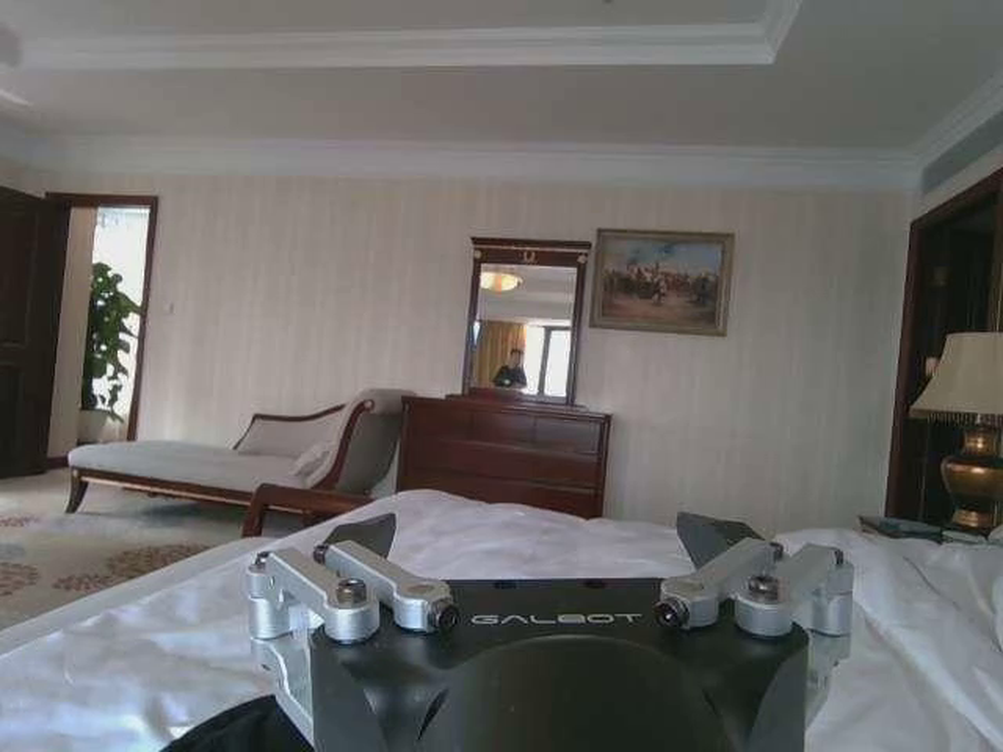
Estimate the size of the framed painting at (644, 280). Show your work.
True size ≈ 76.1 cm
Edge pixels: (594, 277), (727, 285)
Size in pixels = sqrt((727 - 594)^2 + (285 - 277)^2) = 133 px
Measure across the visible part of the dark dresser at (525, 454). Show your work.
True size ≈ 110.9 cm
Edge pixels: (402, 436), (605, 466)
Size in pixels = sqrt((605 - 402)^2 + (466 - 436)^2) = 205 px
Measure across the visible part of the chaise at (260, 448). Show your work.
True size ≈ 182.1 cm
Edge pixels: (67, 457), (396, 443)
Size in pixels = sqrt((396 - 67)^2 + (457 - 443)^2) = 329 px
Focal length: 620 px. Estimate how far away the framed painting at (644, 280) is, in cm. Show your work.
Distance = focal length * true size / size in pixels = 620 * 76.1 / 133 = 354.8 cm
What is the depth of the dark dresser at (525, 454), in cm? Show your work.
Distance = focal length * true size / size in pixels = 620 * 110.9 / 205 = 335.4 cm
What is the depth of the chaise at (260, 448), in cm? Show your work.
Distance = focal length * true size / size in pixels = 620 * 182.1 / 329 = 343.2 cm
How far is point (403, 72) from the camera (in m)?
3.002
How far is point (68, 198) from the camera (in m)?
4.290
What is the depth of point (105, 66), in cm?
319.0
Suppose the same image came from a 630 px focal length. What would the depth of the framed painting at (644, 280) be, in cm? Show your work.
Distance = focal length * true size / size in pixels = 630 * 76.1 / 133 = 360.5 cm
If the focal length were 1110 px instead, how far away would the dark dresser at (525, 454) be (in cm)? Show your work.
Distance = focal length * true size / size in pixels = 1110 * 110.9 / 205 = 600.5 cm
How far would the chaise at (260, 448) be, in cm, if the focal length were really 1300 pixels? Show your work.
Distance = focal length * true size / size in pixels = 1300 * 182.1 / 329 = 719.5 cm
